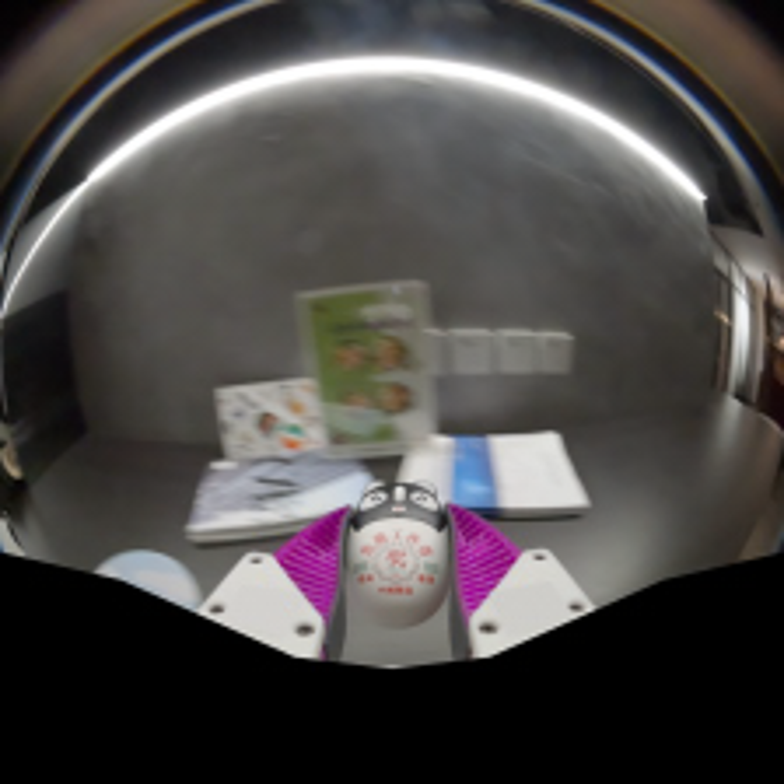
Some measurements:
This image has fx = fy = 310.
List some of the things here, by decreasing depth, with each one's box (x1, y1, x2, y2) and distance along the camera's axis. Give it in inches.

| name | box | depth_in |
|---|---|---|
| white wall socket | [539, 332, 574, 374] | 24.1 |
| white wall socket | [494, 329, 542, 374] | 23.9 |
| white wall socket | [448, 329, 494, 374] | 23.8 |
| white wall socket | [424, 329, 452, 374] | 23.4 |
| white illustrated card | [214, 378, 326, 462] | 23.2 |
| blue and white book | [399, 430, 592, 518] | 18.7 |
| white book | [186, 452, 374, 542] | 17.2 |

